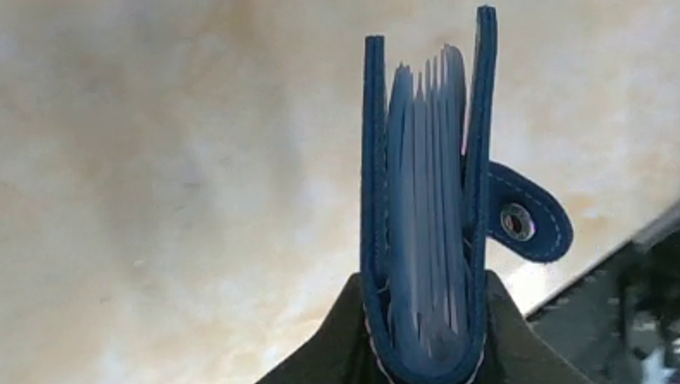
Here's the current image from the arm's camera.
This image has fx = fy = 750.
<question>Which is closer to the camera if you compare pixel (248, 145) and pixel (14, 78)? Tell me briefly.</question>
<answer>The nearer one is pixel (14, 78).</answer>
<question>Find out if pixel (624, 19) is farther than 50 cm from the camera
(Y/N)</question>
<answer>N</answer>
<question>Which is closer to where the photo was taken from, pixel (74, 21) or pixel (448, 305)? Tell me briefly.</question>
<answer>Going with pixel (448, 305).</answer>
